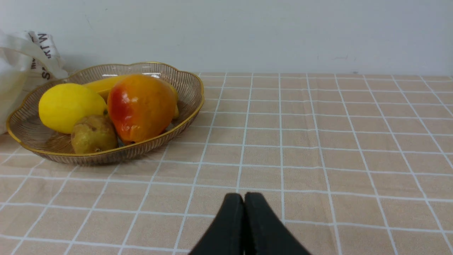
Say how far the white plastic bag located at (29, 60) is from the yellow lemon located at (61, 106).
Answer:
111 mm
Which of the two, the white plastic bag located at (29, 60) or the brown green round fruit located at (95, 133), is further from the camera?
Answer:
the white plastic bag
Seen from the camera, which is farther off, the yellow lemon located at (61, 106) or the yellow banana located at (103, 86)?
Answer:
the yellow banana
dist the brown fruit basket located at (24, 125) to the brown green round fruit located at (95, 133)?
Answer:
133 mm
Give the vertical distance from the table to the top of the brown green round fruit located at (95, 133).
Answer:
49 mm
